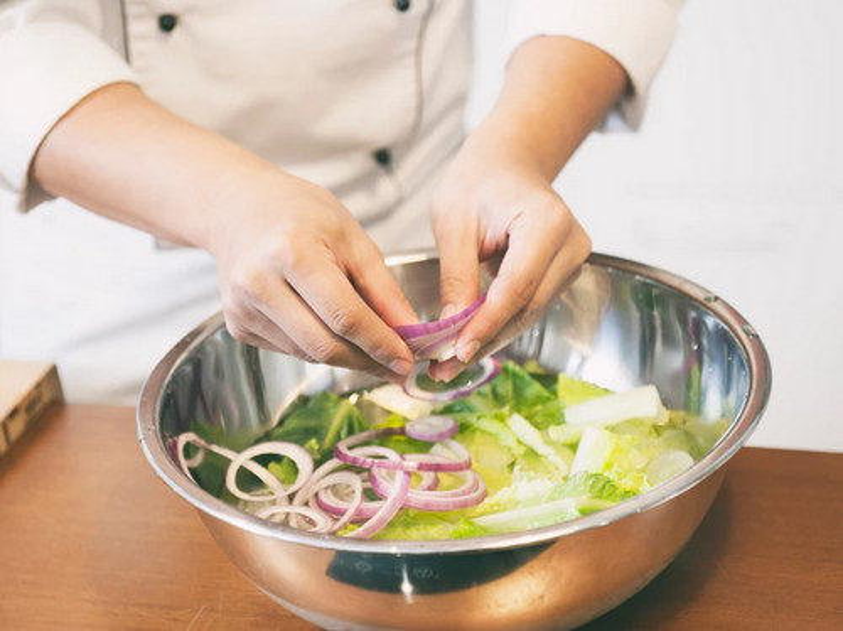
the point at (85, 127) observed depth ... 92.0cm
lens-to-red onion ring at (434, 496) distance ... 84.5cm
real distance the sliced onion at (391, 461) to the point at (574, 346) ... 17.2cm
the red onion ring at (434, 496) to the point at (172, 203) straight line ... 23.2cm
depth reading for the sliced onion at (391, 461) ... 88.6cm
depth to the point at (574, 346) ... 99.3cm
